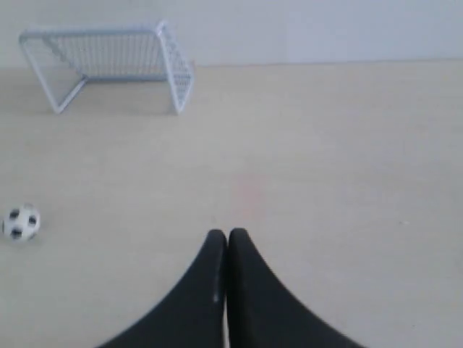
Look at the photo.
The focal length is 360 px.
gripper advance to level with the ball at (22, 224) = 0.247 metres.
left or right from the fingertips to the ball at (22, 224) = Left.
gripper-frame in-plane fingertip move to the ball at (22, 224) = 0.226 metres left, 0.132 metres down.
